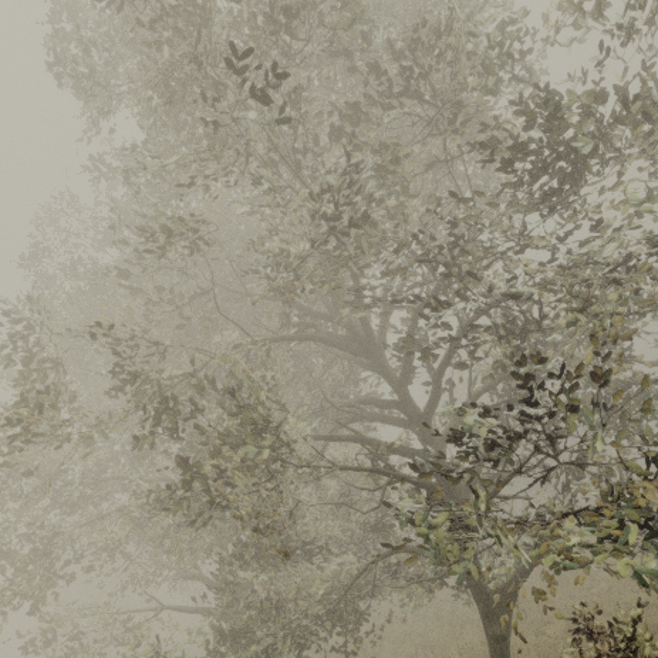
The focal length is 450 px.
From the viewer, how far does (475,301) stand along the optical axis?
21.1 ft

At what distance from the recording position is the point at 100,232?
1588cm

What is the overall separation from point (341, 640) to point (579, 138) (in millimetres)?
21134

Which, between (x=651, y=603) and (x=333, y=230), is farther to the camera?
(x=651, y=603)

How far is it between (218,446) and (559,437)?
470 centimetres

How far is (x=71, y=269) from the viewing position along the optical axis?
14.2 metres

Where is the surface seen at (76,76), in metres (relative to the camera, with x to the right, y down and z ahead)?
(-4.68, -4.64, 8.31)

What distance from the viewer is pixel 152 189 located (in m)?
10.8

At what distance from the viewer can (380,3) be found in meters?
7.84

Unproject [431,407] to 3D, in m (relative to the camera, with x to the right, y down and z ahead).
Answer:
(2.14, 1.67, 9.70)

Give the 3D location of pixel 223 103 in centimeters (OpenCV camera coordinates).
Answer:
(-205, -433, 878)

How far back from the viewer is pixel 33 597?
1174 centimetres

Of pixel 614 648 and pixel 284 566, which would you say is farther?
pixel 284 566

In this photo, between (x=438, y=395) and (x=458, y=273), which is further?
(x=438, y=395)

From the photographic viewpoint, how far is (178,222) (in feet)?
22.7

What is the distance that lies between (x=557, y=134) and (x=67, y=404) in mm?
10094

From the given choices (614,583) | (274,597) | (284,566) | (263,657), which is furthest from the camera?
(614,583)

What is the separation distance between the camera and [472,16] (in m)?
5.29

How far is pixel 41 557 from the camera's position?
39.5ft

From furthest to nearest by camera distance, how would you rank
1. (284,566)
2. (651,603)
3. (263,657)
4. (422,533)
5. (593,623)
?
(651,603)
(284,566)
(263,657)
(593,623)
(422,533)

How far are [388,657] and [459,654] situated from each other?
2344 mm

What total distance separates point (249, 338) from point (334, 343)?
6.35ft

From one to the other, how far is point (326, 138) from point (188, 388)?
741 cm
